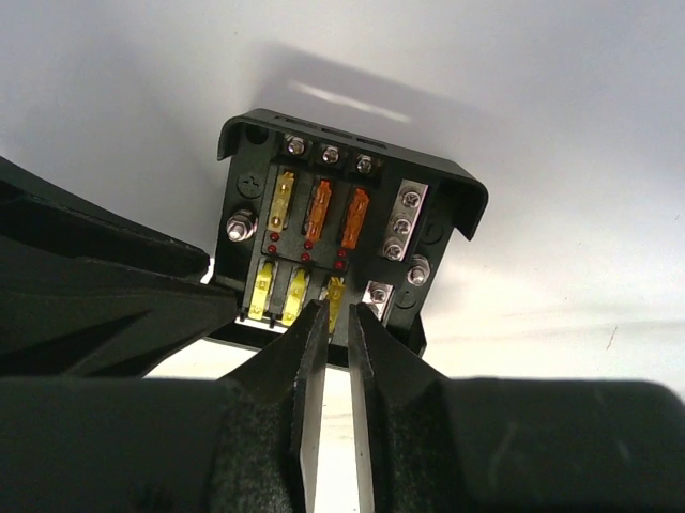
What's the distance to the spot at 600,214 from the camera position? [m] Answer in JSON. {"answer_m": 0.173}
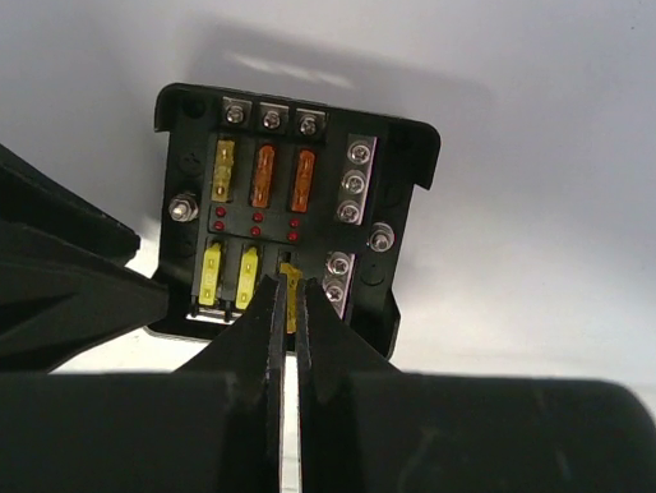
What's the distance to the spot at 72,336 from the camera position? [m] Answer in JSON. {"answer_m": 0.126}
